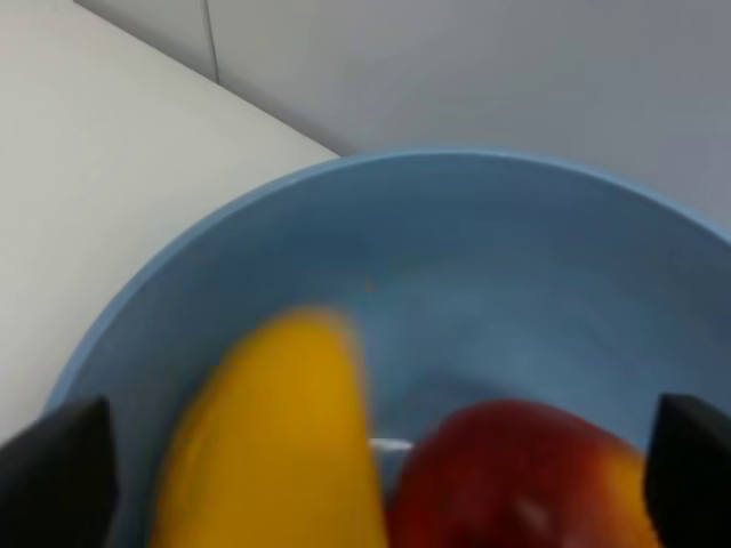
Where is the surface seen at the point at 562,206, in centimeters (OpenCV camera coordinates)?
(6.0, -2.2, 20.8)

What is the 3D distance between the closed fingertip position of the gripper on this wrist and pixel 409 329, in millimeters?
129

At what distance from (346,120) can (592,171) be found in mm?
142

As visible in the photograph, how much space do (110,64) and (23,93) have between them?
0.144 feet

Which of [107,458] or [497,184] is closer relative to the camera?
[107,458]

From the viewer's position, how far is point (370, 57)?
0.899 ft

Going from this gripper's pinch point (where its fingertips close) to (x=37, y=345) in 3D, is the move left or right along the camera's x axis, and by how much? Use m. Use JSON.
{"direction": "left", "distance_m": 0.128}

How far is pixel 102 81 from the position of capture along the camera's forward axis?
1.139 ft

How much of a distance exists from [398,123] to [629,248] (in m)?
0.12

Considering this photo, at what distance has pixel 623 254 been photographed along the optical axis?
20.7cm

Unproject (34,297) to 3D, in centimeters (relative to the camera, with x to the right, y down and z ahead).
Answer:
(-13.0, 0.8, 27.6)

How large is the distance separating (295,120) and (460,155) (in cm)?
14.9

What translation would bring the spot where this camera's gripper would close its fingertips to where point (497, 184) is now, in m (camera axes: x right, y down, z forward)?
(0.036, -0.059, 0.090)

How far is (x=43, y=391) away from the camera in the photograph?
0.25 metres

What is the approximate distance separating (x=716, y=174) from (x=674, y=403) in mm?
137

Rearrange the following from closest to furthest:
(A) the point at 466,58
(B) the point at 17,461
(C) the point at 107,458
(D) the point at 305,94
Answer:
1. (B) the point at 17,461
2. (C) the point at 107,458
3. (A) the point at 466,58
4. (D) the point at 305,94

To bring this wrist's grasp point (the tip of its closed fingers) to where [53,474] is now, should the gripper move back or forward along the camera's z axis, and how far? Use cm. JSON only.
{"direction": "back", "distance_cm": 2.4}

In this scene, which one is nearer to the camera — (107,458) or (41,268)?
(107,458)

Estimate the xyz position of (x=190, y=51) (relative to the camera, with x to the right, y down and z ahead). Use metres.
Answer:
(-0.086, -0.113, 0.346)

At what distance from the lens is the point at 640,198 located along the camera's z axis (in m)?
0.19

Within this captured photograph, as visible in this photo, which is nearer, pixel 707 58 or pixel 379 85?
pixel 707 58

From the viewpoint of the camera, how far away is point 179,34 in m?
0.34

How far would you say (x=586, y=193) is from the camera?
201mm

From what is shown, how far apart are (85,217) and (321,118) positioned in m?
0.11

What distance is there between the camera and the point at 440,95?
0.877 feet

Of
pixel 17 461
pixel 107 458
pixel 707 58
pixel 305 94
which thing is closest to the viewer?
pixel 17 461

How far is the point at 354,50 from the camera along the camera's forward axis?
277 millimetres
